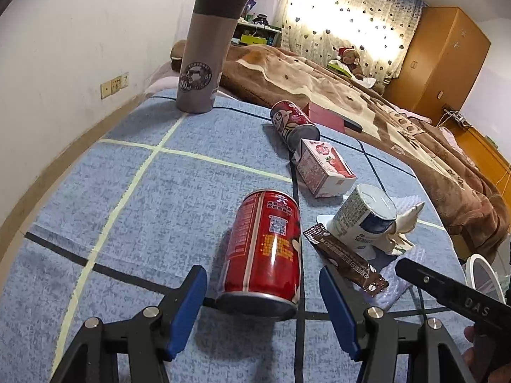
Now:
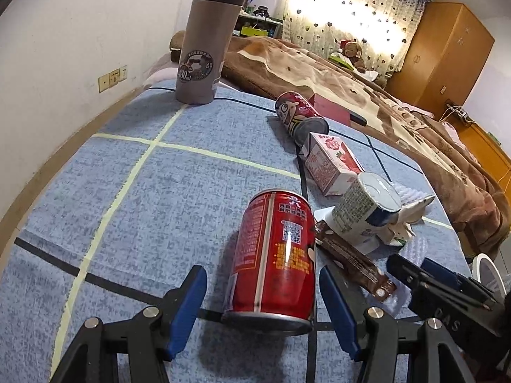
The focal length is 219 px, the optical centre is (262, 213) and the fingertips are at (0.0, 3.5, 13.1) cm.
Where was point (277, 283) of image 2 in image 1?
[263, 267]
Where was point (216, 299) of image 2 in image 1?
[211, 287]
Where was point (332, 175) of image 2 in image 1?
[321, 177]
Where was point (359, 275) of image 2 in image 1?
[352, 272]
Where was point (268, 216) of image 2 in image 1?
[258, 211]
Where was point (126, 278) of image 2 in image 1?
[131, 267]
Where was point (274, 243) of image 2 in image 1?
[262, 234]
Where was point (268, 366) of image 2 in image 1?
[258, 350]
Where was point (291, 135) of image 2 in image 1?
[284, 141]
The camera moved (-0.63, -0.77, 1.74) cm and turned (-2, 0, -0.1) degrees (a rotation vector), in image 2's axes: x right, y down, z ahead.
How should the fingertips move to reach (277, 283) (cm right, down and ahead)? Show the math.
Match in image 1: (263, 267)
Lens distortion: small
Corrected for the turn = (263, 267) rotated by (2, 0, 0.1) degrees = (263, 259)
Shift in y = 259 − 283 = -24 px
Pixels from centre = 259 − 213 = 46 px
Depth = (focal length × move down − pixels from centre × move ahead) / shift = (219 × (-0.77) − 46 × 1.74) / (-24) = (-168.63 − 80.04) / (-24) = -248.67 / (-24) = 10.4 cm
Right of the camera ≈ 0.7 cm
Down from the camera ≈ 3.5 cm
From the fingertips = (right, down, depth) − fingertips = (0.7, 3.5, 10.4) − (0.0, 3.5, 13.1) = (0.7, 0.0, -2.7) cm
If I closed now, would that point be between the fingertips? maybe
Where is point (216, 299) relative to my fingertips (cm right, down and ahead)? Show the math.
Match in image 1: (211, 287)
Lens distortion: too large to triangulate
Depth ≈ 13.0 cm
Right of the camera ≈ -2.9 cm
Down from the camera ≈ 5.6 cm
From the fingertips = (right, down, depth) − fingertips = (-2.9, 5.6, 13.0) − (0.0, 3.5, 13.1) = (-2.9, 2.1, -0.1) cm
If I closed now, would that point be between the fingertips? no
